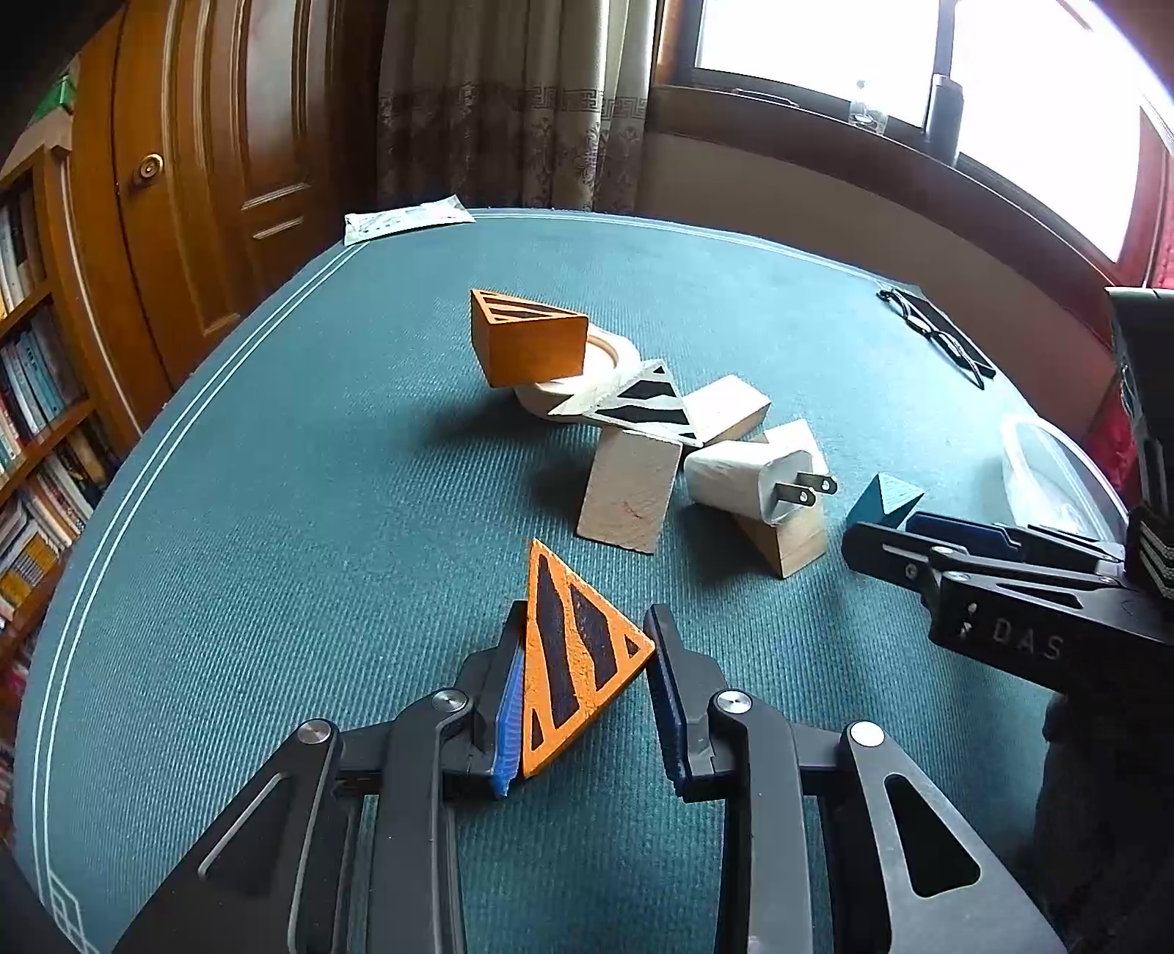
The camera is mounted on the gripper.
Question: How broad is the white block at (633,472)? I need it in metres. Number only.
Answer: 0.029

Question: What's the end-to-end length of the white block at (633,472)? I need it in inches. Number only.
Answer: 1.6

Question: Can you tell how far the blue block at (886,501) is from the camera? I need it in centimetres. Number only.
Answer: 15.0

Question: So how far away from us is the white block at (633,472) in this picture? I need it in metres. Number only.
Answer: 0.159

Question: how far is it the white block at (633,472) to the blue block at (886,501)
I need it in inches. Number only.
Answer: 4.0

